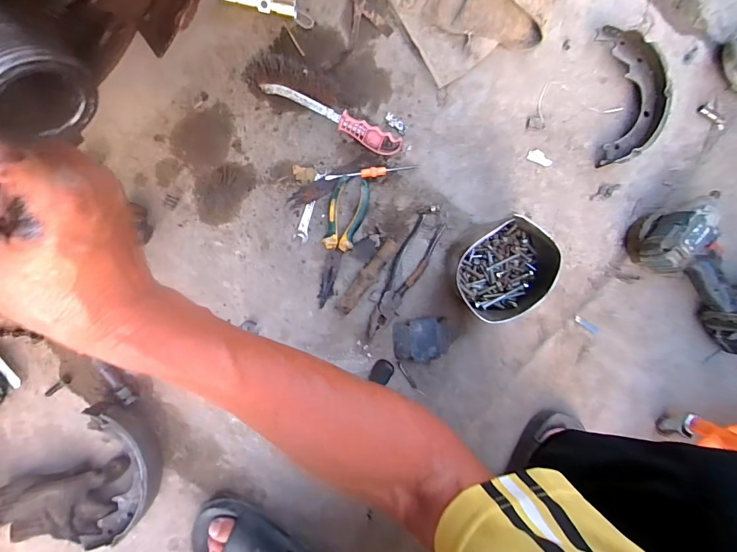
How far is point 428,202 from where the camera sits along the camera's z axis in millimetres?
585

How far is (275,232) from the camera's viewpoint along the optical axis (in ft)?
1.856

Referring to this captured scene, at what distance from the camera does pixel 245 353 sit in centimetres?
24.4

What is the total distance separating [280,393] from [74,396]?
0.489 m

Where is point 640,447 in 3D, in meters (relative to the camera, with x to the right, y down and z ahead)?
(0.196, 0.124, 0.276)

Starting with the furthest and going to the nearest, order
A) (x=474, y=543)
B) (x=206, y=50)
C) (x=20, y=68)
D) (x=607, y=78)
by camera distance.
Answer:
(x=607, y=78) > (x=206, y=50) > (x=474, y=543) > (x=20, y=68)

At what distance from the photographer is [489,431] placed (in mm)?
602

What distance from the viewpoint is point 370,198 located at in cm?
58.0

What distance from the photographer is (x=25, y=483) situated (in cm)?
52.8

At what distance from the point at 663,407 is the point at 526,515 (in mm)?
552

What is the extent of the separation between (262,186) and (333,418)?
15.71 inches

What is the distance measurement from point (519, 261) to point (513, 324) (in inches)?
4.40

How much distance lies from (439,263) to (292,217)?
23.5cm

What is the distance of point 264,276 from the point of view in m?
0.564

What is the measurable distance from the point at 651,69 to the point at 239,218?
0.651 meters

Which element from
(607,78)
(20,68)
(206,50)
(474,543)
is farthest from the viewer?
(607,78)

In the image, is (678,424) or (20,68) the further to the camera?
(678,424)

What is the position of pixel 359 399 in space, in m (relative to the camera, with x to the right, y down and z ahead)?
(-0.006, 0.088, 0.271)

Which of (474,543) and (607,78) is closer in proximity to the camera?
(474,543)

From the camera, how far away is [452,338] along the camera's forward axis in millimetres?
596

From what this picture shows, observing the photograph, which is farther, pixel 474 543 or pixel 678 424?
pixel 678 424

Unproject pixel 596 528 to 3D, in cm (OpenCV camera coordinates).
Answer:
(13.7, 15.2, 22.9)

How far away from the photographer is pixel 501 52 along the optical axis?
571 mm
